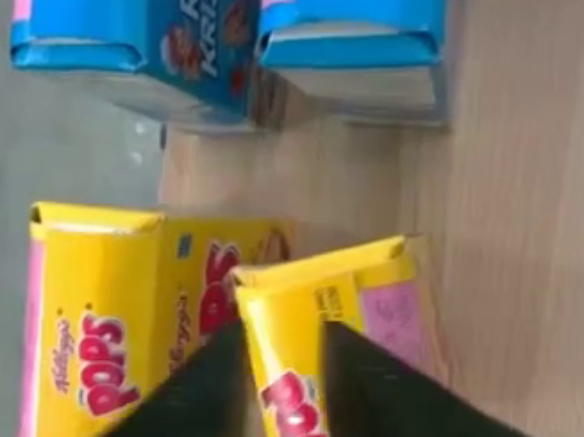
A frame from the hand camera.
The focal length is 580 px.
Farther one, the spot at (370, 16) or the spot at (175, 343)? The spot at (175, 343).
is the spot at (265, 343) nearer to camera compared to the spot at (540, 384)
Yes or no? Yes.
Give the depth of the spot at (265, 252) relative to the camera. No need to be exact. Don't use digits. Twenty-two centimetres.
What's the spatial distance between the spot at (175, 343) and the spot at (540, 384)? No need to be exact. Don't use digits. Fifteen centimetres.
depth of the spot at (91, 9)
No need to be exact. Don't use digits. Thirteen centimetres.
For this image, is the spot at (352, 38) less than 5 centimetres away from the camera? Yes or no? No.
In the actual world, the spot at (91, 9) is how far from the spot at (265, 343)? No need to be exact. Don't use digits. Nine centimetres.
